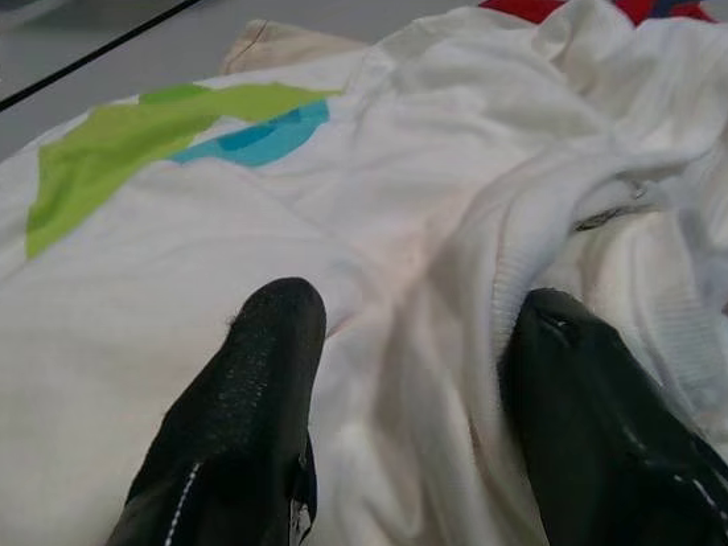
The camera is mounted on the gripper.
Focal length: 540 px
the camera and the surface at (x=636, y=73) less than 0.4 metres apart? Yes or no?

Yes.

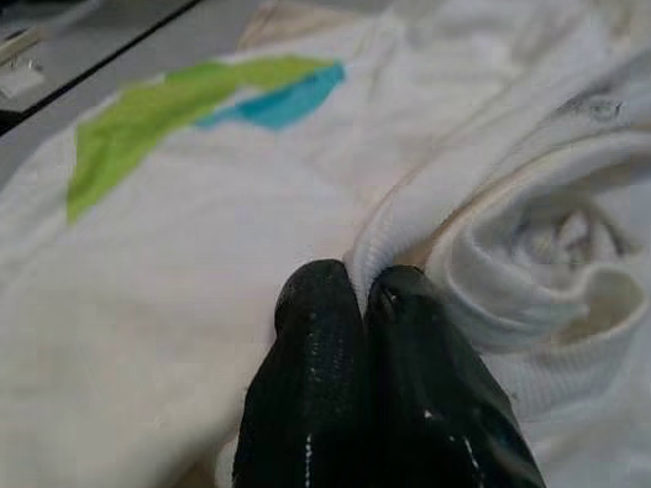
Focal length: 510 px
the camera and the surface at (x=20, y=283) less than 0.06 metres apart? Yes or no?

No.

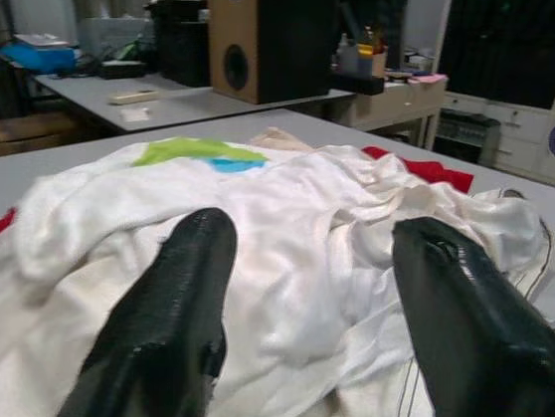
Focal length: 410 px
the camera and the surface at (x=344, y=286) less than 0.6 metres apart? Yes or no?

Yes.

